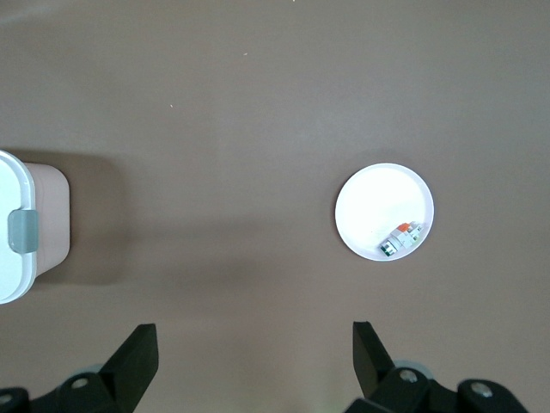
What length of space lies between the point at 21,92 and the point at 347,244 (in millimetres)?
680

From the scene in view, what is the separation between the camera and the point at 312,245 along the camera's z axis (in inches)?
25.51

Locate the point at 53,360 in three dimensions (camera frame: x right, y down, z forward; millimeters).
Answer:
(-461, 314, 680)

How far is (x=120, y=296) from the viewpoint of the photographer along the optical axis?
0.66m

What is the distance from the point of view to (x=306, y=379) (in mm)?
680

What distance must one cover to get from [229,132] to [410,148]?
341 millimetres

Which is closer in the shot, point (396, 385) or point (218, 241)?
point (396, 385)

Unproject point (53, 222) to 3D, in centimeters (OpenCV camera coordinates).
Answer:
(-38.9, 2.5, 57.4)

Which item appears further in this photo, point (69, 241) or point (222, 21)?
point (69, 241)

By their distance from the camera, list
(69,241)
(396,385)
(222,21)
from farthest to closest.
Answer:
(69,241), (222,21), (396,385)

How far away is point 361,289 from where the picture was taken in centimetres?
65.7

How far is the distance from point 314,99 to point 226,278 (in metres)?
0.38

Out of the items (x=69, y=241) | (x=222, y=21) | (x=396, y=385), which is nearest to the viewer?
(x=396, y=385)

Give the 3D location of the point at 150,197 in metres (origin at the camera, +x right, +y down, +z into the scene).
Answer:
(-0.244, -0.020, 0.641)

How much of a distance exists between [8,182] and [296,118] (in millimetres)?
469

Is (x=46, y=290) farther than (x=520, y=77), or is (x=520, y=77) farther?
(x=46, y=290)

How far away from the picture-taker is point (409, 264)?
0.65 m

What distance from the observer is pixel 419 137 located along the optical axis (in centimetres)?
62.3

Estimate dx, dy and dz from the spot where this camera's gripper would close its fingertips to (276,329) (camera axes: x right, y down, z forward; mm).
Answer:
(9, 186, 504)

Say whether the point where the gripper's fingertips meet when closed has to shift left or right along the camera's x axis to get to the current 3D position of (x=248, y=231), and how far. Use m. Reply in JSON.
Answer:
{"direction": "left", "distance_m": 0.044}

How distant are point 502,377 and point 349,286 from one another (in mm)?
373

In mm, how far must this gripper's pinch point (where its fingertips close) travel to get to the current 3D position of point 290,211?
482

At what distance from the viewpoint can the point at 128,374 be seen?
4.73 inches

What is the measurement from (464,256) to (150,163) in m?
0.64

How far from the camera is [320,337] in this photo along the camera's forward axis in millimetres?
669

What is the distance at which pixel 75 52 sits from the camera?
61.2cm

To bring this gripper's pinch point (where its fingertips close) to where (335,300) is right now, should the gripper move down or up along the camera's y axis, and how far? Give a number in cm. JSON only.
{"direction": "down", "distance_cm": 12.4}
